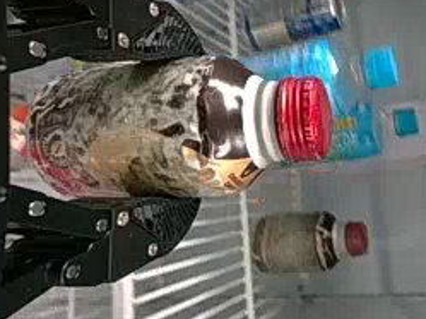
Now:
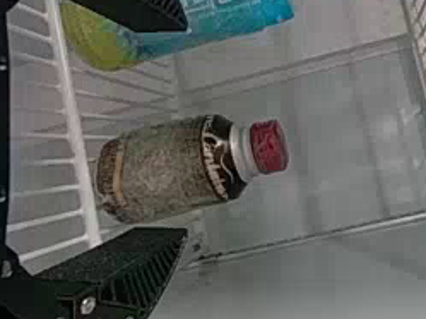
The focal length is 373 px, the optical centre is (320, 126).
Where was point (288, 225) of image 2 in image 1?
[367, 284]
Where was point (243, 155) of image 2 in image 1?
[340, 243]
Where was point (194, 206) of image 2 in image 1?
[306, 271]
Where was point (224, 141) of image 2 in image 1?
[329, 233]
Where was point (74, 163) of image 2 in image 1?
[242, 235]
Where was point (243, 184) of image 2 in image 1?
[338, 261]
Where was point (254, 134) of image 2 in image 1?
[347, 230]
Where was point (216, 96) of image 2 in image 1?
[324, 178]
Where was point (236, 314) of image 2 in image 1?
out of view
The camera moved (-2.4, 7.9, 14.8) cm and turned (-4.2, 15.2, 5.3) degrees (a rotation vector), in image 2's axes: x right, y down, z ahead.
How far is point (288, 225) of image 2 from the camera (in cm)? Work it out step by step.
Match in image 1: (367, 284)
Lens distortion: small
Without the rotation = (367, 284) rotated by (4.2, -15.2, -5.3) degrees = (280, 252)
Shift in y = 252 − 225 = 27 px
Pixels from centre = 252 − 126 = 126 px
Depth = (focal length × move down − pixels from centre × move ahead) ÷ shift = (373 × 7.9 − 126 × 14.8) ÷ 27 = (2946.7 − 1864.8) ÷ 27 = 1081.9 ÷ 27 = 40.1 cm
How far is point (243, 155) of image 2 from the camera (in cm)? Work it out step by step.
Match in image 1: (340, 243)
Lens distortion: small
Without the rotation = (340, 243) rotated by (4.2, -15.2, -5.3) degrees = (250, 218)
Shift in y = 218 − 155 = 63 px
Pixels from centre = 218 − 126 = 92 px
Depth = (focal length × move down − pixels from centre × move ahead) ÷ shift = (373 × 7.9 − 92 × 14.8) ÷ 63 = (2946.7 − 1361.6) ÷ 63 = 1585.1 ÷ 63 = 25.2 cm
